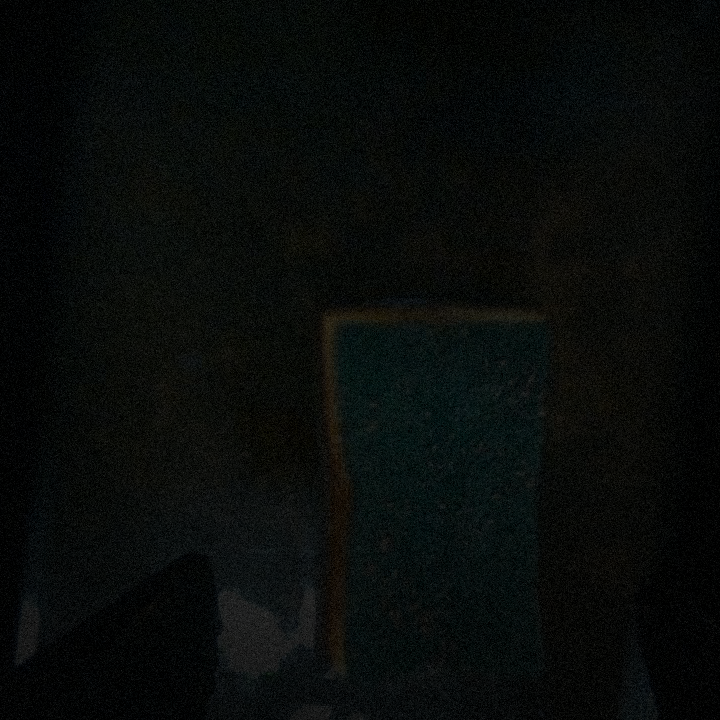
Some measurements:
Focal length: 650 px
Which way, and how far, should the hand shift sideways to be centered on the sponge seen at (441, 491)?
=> 0.1 in right, more or less.
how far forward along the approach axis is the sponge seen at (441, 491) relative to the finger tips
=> I'd say 2.0 in.
